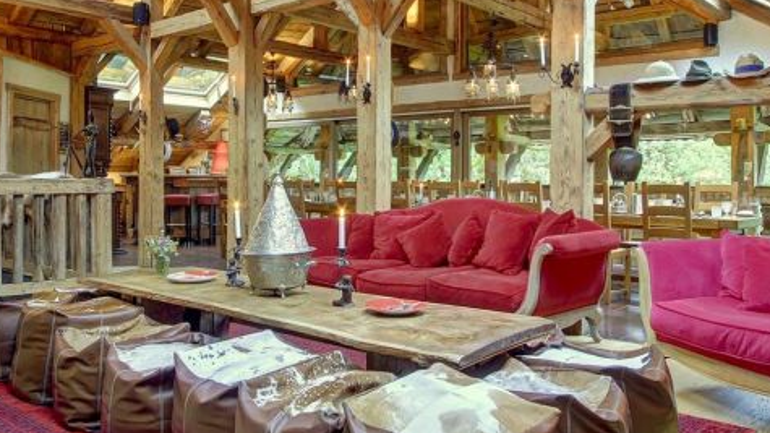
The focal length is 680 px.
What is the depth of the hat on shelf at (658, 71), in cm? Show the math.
Endpoints: (632, 81), (679, 79)
Actual size ≈ 33.5 cm
Size in the image = √((679 − 632)² + (81 − 79)²) = 47 px
Distance from the camera = focal length × actual size / size in the image = 680 × 33.5 / 47 = 484.7 cm
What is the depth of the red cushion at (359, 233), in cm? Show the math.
Endpoints: (362, 213), (358, 259)
Actual size ≈ 34.5 cm
Size in the image = √((362 − 358)² + (259 − 213)²) = 46 px
Distance from the camera = focal length × actual size / size in the image = 680 × 34.5 / 46 = 510.0 cm
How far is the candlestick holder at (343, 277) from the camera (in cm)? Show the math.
Endpoints: (345, 248), (339, 307)
Actual size ≈ 26.8 cm
Size in the image = √((345 − 339)² + (307 − 248)²) = 59 px
Distance from the camera = focal length × actual size / size in the image = 680 × 26.8 / 59 = 308.9 cm
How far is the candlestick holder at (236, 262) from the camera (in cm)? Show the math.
Endpoints: (236, 237), (240, 287)
Actual size ≈ 26.6 cm
Size in the image = √((240 − 236)² + (287 − 237)²) = 50 px
Distance from the camera = focal length × actual size / size in the image = 680 × 26.6 / 50 = 361.8 cm
